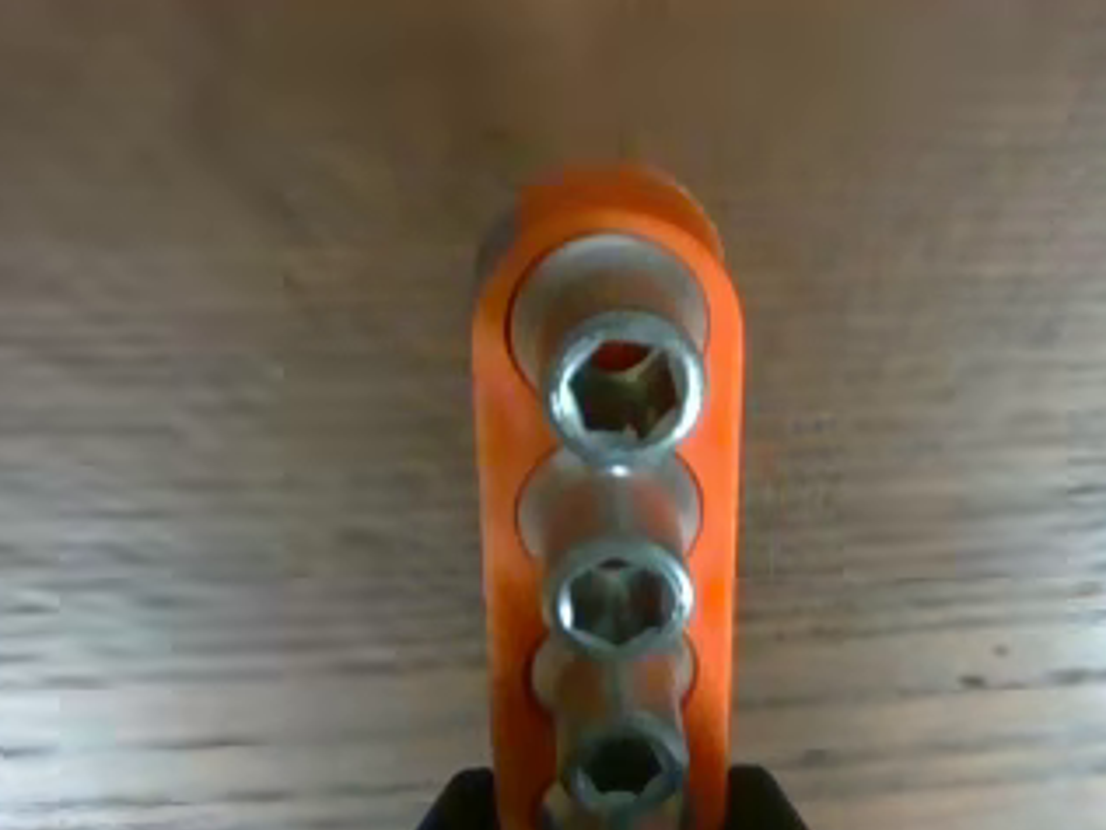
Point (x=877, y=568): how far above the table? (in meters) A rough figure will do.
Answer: Its height is 0.00 meters.
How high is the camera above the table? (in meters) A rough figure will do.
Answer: It's 0.09 meters up.
